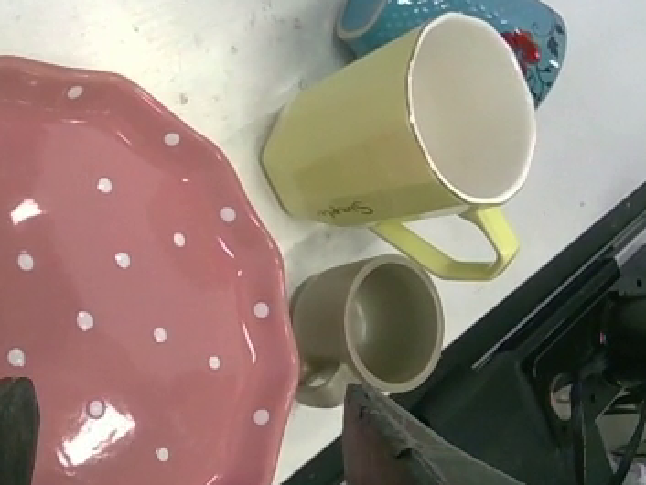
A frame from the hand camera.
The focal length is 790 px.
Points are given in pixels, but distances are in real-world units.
distance from the spot at pixel 312,143 to the spot at pixel 440,147 is roughly 57 millimeters
Checking the spot at pixel 405,403 against the spot at pixel 17,22, the farther from the camera turns out to be the spot at pixel 405,403.
From the lens, the spot at pixel 136,238 is about 312 millimeters away.
In the real scene, the spot at pixel 405,129 and the spot at pixel 315,452 are separated by 182 millimeters, point to point.
Looking through the camera, the spot at pixel 440,147 is about 365 millimeters away.
Comparing the spot at pixel 312,143 with the spot at pixel 405,129, the object at greater depth is the spot at pixel 312,143.
In camera coordinates, the spot at pixel 315,452 has a depth of 413 millimeters.
